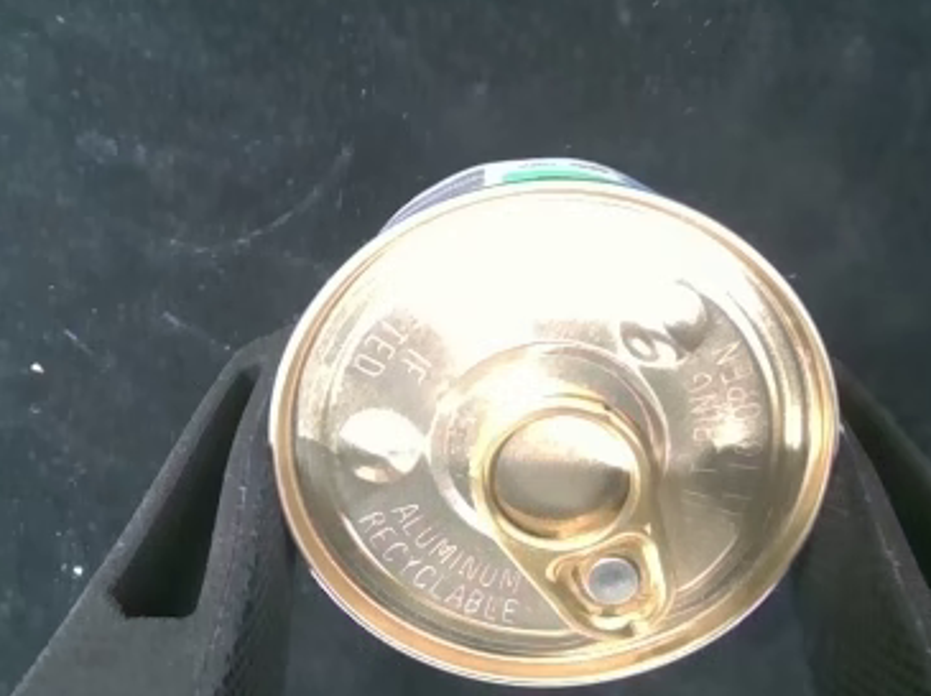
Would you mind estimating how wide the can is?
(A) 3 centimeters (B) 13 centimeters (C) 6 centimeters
C
